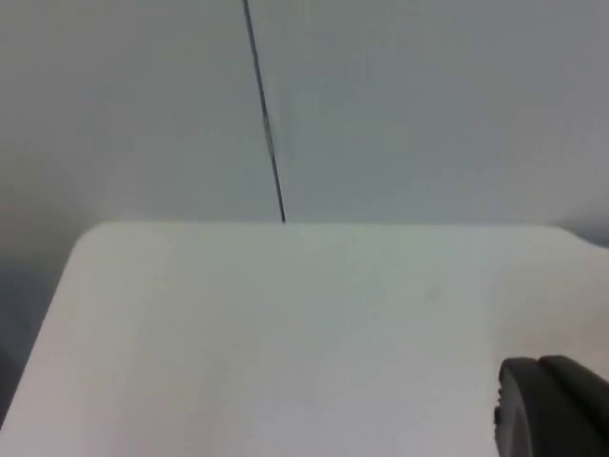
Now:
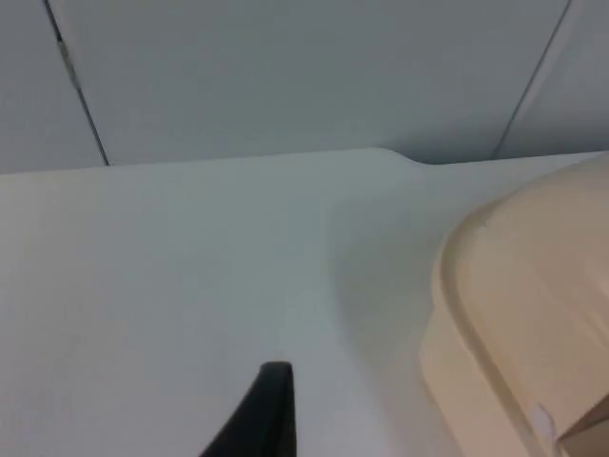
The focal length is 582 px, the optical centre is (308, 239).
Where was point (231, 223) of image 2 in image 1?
[395, 287]
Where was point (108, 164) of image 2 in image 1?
[283, 220]
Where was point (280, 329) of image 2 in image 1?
[438, 401]
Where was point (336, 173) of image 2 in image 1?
[505, 248]
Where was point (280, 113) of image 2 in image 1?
[454, 186]
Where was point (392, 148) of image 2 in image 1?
[567, 227]
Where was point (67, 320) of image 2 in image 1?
[239, 361]
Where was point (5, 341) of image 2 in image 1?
[184, 373]
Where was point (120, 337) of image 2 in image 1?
[284, 384]
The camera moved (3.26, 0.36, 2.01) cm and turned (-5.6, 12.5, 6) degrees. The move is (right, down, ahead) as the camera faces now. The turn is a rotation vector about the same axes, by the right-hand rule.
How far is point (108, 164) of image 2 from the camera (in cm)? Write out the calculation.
Same point in image 1: (283, 220)
Lens distortion: small
Corrected for the turn = (283, 220) rotated by (5.6, -12.5, -6) degrees = (147, 171)
Shift in x = 147 - 108 = 39 px
Pixels from centre = 147 - 308 = -161 px
Depth = (focal length × move right - pixels from centre × move ahead) / shift = (582 × 3.26 - (-161) × 2.01) / 39 = (1897.32 - (-323.61)) / 39 = 2220.93 / 39 = 56.9 cm
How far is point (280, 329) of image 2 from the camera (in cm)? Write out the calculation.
Same point in image 1: (438, 401)
Lens distortion: small
Corrected for the turn = (438, 401) rotated by (5.6, -12.5, -6) degrees = (320, 330)
Shift in x = 320 - 280 = 40 px
Pixels from centre = 320 - 308 = 12 px
Depth = (focal length × move right - pixels from centre × move ahead) / shift = (582 × 3.26 - 12 × 2.01) / 40 = (1897.32 - 24.12) / 40 = 1873.2 / 40 = 46.8 cm
